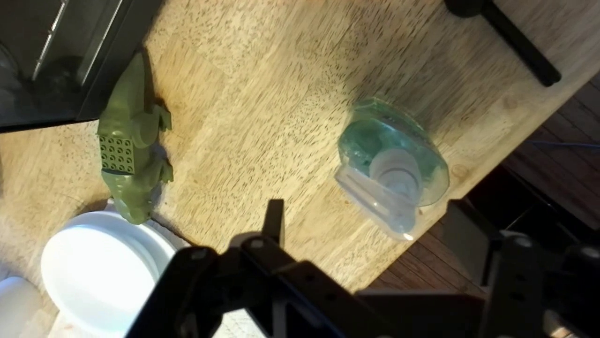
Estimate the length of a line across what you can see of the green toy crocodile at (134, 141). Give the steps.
True span ≈ 15.2 cm
Opposite edges: (132, 60), (137, 223)
Span in pixels = √((137 - 132)² + (223 - 60)²) = 163 px
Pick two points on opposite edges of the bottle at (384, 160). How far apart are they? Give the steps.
True span ≈ 7.1 cm
Opposite edges: (348, 124), (429, 204)
Span in pixels = √((429 - 348)² + (204 - 124)²) = 114 px
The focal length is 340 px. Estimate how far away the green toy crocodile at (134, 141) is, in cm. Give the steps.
Distance = focal length × true span / span in pixels = 340 × 15.2 / 163 = 31.7 cm
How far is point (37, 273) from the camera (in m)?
0.436
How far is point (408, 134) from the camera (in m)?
0.206
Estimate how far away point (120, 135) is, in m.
0.290
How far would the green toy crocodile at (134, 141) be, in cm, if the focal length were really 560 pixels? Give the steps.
Distance = focal length × true span / span in pixels = 560 × 15.2 / 163 = 52.2 cm
